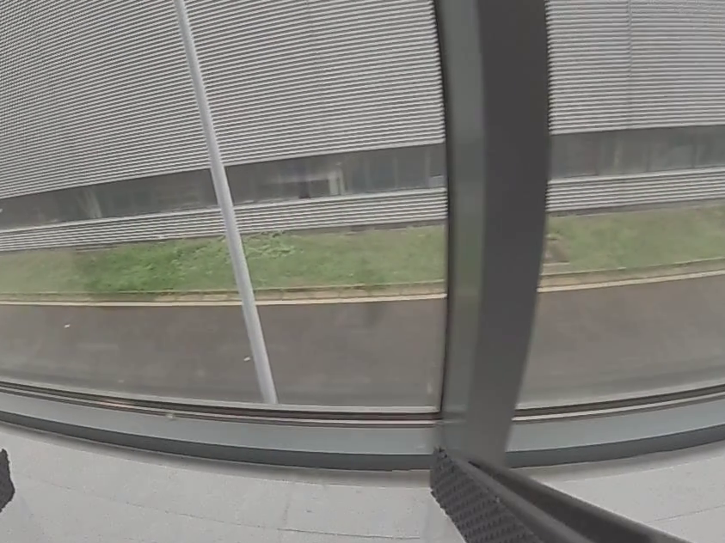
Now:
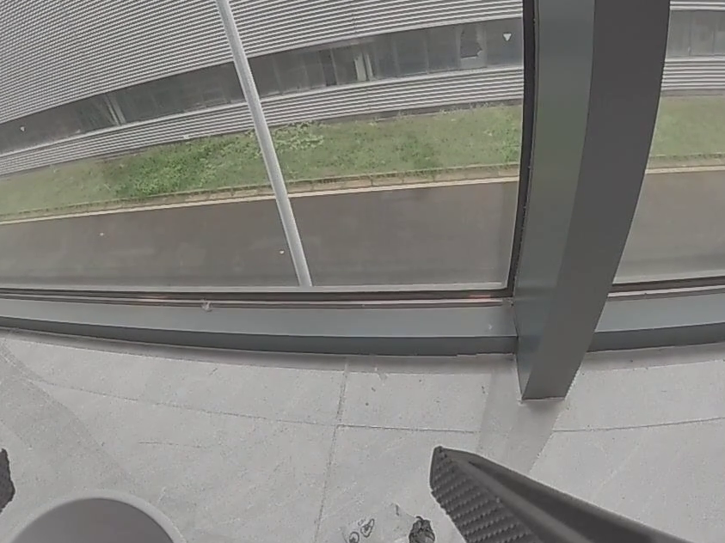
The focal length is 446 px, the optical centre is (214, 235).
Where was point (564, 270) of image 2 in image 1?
[473, 402]
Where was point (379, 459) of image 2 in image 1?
out of view
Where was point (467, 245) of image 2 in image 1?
[401, 374]
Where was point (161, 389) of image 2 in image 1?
[122, 487]
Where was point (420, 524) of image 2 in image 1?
out of view
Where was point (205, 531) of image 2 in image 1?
out of view
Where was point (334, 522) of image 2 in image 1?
out of view
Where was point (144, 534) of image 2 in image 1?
out of view
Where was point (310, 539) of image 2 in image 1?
out of view
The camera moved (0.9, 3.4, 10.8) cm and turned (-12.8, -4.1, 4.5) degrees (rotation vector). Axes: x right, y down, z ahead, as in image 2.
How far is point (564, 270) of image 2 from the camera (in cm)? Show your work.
Same point in image 1: (473, 402)
Lens distortion: too large to triangulate
Depth ≈ 38.3 cm
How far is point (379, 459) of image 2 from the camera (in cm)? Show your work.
Same point in image 1: out of view, so can't triangulate
Depth ≈ 54.8 cm
